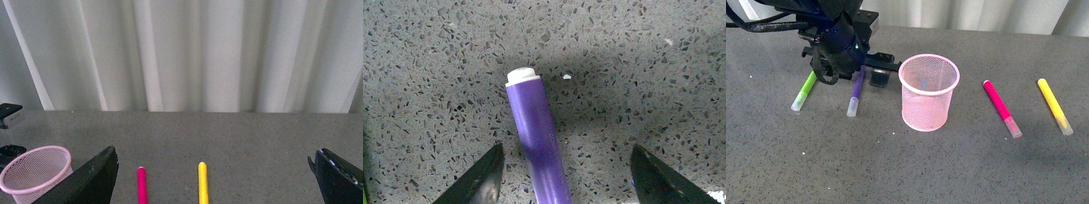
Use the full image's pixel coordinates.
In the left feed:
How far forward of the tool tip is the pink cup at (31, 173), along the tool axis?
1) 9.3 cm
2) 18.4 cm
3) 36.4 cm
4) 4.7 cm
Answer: 2
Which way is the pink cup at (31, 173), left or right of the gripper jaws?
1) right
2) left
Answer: 2
